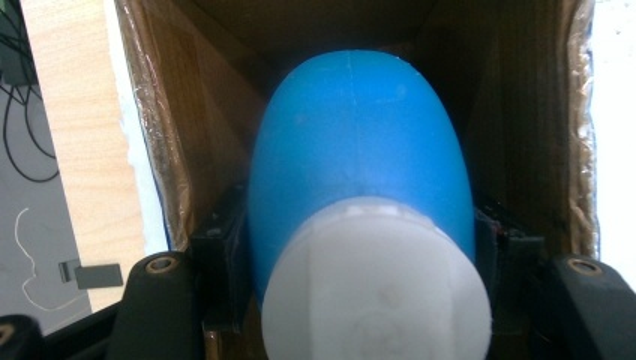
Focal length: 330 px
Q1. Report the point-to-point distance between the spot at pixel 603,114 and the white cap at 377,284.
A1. 0.260m

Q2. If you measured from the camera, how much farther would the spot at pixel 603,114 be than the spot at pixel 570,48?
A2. 0.155m

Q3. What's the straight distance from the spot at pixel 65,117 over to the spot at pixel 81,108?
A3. 0.019m

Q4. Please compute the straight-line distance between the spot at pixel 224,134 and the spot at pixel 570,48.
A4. 0.089m

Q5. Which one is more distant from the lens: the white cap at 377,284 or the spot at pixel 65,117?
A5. the spot at pixel 65,117

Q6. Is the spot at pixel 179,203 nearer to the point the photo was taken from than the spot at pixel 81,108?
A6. yes

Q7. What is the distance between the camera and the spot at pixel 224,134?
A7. 0.100m

